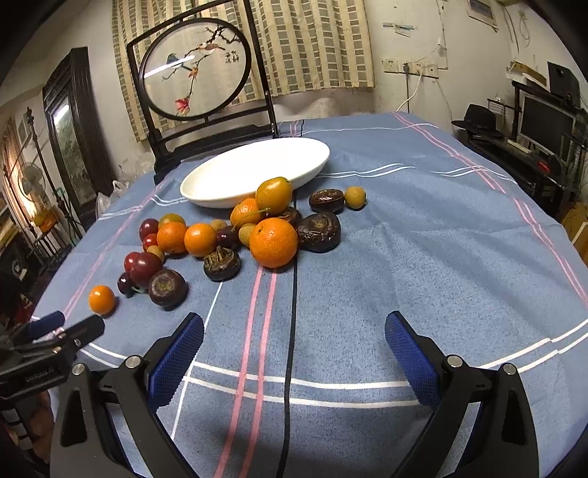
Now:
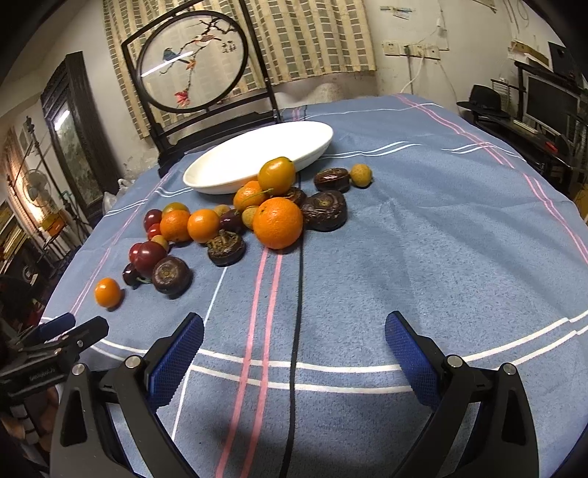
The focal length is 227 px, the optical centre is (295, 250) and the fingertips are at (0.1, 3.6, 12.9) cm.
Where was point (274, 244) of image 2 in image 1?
[269, 263]
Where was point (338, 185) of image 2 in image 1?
[333, 206]
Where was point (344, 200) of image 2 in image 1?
[338, 222]
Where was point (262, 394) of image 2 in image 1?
[258, 406]
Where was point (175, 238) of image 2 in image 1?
[171, 249]
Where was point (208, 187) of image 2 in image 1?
[205, 201]
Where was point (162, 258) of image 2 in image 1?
[158, 270]
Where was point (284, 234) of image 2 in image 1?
[280, 254]
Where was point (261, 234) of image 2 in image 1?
[258, 253]
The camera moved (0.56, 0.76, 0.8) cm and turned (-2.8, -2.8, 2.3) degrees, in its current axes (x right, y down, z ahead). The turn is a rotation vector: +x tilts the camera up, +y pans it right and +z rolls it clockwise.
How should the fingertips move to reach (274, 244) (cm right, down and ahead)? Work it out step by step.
Match in image 1: (269, 263)
Lens distortion: small
With the camera's turn undone = (269, 263) rotated by (2.8, 2.8, -2.3) degrees = (281, 253)
Parallax in y = 253 - 244 = 9 px, too small to triangulate
Depth ≈ 18.7 cm
Right of the camera = (x - centre x) × depth / focal length = (274 - 295) × 18.7 / 227 = -1.7 cm
Down from the camera = (y - centre y) × depth / focal length = (244 - 250) × 18.7 / 227 = -0.5 cm
From the fingertips = (right, down, depth) - fingertips = (-1.7, -0.5, 18.7) - (0.1, 3.6, 12.9) = (-1.8, -4.1, 5.8) cm
Between the fingers? no
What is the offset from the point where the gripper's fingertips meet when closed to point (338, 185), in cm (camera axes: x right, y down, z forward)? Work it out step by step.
Match in image 1: (333, 206)
Lens distortion: small
With the camera's turn undone = (333, 206) rotated by (2.8, 2.8, -2.3) degrees = (343, 192)
Parallax in y = 192 - 185 = 7 px, too small to triangulate
Depth ≈ 23.4 cm
Right of the camera ≈ 4.7 cm
Down from the camera ≈ -6.9 cm
From the fingertips = (right, down, depth) - fingertips = (4.7, -6.9, 23.4) - (0.1, 3.6, 12.9) = (4.6, -10.5, 10.5) cm
Between the fingers? no
